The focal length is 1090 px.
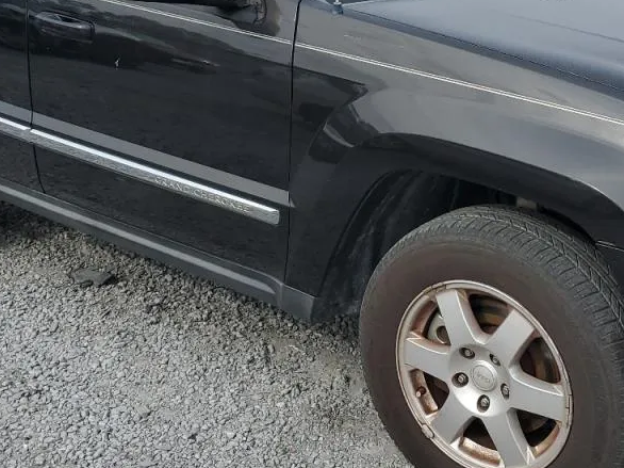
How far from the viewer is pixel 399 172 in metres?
2.83

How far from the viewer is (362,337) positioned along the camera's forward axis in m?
3.01

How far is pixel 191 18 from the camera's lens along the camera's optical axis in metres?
3.20

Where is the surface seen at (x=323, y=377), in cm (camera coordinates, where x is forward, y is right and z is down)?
(362, 4, 47)

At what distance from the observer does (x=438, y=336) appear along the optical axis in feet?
9.52

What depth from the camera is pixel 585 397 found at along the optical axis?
8.40ft

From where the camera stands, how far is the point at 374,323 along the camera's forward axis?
2932mm

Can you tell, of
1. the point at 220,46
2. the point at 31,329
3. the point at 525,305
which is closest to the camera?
the point at 525,305

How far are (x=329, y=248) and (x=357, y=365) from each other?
30.3 inches

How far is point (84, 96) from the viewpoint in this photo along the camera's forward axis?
358 centimetres

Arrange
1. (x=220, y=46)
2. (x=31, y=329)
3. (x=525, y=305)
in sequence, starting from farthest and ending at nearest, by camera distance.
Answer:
(x=31, y=329), (x=220, y=46), (x=525, y=305)

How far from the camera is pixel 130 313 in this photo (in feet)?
13.5

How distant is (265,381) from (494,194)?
1.13 m

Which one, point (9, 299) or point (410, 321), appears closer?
point (410, 321)

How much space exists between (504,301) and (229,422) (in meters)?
1.09

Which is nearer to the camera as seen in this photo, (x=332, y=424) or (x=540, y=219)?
(x=540, y=219)

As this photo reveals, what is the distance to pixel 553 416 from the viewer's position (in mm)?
2655

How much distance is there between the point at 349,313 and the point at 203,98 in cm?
77

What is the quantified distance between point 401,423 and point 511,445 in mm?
339

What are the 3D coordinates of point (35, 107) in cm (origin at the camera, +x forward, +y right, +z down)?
(379, -95, -44)

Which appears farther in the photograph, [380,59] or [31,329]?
[31,329]

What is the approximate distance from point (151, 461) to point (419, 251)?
103 cm

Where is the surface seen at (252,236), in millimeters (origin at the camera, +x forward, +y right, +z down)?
(3238, -172, 4)
